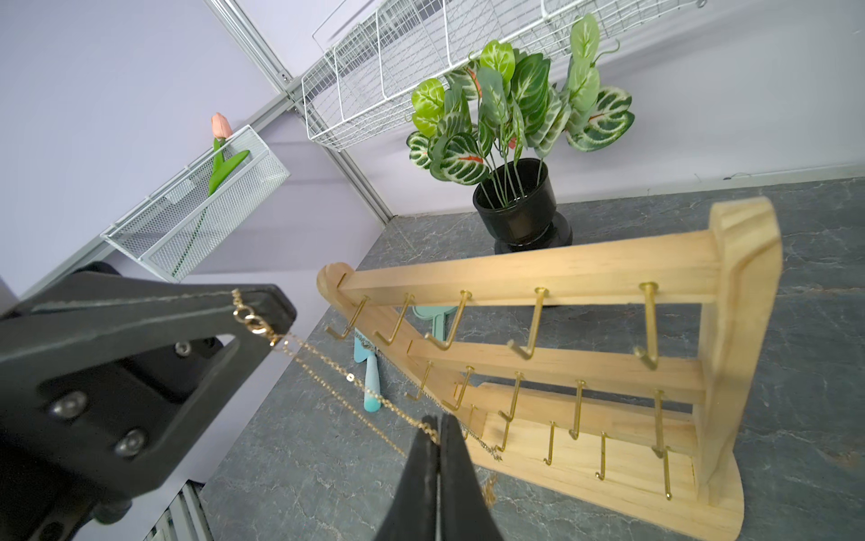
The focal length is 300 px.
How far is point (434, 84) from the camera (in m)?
0.320
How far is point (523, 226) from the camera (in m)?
0.329
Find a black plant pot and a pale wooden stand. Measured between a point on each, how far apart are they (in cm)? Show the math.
Black plant pot: at (524, 226), depth ≈ 32.9 cm
Pale wooden stand: at (716, 267), depth ≈ 9.9 cm
Gap across the image ≈ 3.9 cm
Depth gap = 32.9 − 9.9 = 23.0 cm
Total distance = √(gap across the image² + depth gap²) = √(3.9² + 23.0²) = 23.3 cm
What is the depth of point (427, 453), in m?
0.078
